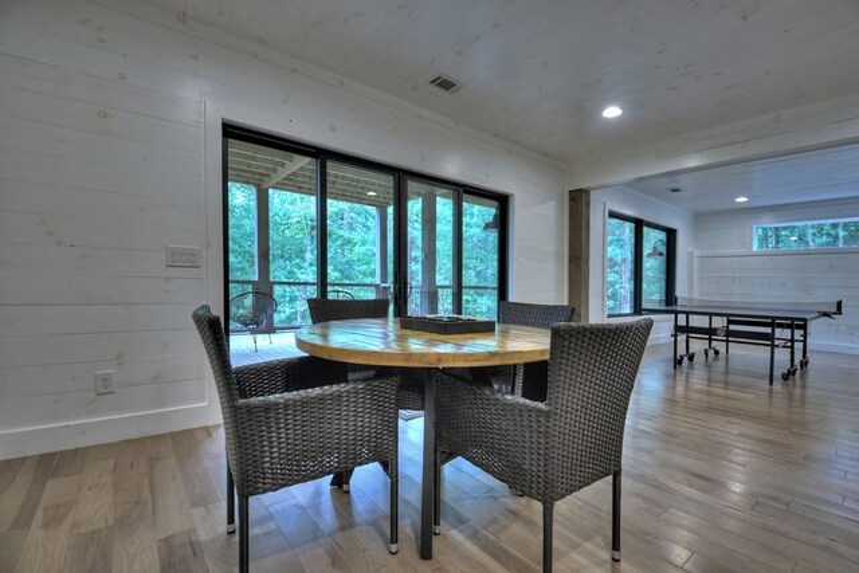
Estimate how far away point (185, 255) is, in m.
2.436
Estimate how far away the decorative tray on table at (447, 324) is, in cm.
163.4
